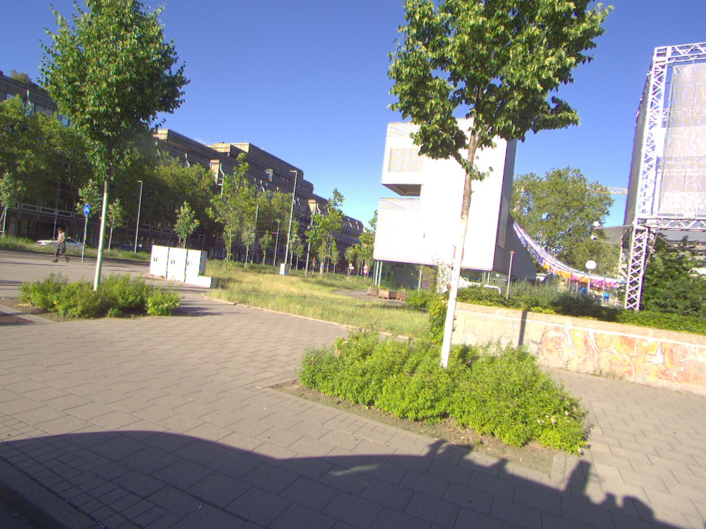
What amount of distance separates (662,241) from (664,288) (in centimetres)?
183

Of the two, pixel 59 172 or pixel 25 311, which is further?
pixel 59 172

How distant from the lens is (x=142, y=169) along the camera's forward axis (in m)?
8.96

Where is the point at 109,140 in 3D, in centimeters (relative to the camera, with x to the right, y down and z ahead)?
(-497, -242, 870)

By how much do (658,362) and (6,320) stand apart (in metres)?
10.6

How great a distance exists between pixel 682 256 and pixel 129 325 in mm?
16685

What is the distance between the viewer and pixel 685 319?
11858 millimetres

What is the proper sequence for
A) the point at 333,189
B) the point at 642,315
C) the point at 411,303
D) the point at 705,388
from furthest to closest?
1. the point at 333,189
2. the point at 411,303
3. the point at 642,315
4. the point at 705,388

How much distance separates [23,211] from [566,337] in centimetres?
7329

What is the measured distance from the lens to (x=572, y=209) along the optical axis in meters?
66.5

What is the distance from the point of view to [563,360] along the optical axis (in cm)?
811

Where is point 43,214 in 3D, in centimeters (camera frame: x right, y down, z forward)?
(-4589, -705, 6256)

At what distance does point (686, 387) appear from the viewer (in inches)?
287

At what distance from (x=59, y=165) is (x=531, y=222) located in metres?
72.0

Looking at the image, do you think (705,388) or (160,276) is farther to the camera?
(160,276)

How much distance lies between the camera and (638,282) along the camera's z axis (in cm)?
1326

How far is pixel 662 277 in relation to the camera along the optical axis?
14.5 metres

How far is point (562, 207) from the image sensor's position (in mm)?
72682

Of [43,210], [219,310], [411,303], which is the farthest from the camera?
[43,210]

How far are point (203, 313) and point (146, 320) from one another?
5.31 ft

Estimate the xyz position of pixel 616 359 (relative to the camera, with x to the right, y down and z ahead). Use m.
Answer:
(4.56, 1.59, 7.75)

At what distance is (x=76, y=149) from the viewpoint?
5404 centimetres

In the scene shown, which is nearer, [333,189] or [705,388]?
[705,388]
